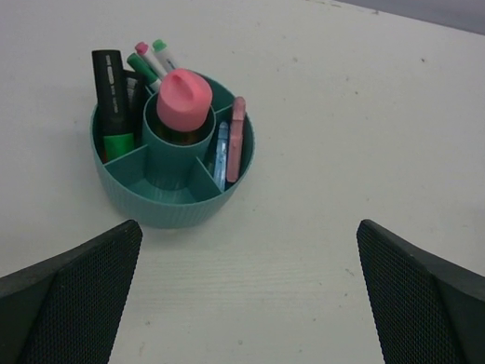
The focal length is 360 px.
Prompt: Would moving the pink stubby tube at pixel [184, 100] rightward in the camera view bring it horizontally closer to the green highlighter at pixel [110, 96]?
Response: no

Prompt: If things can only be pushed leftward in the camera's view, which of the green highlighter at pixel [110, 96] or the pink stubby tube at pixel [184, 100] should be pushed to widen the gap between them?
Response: the green highlighter

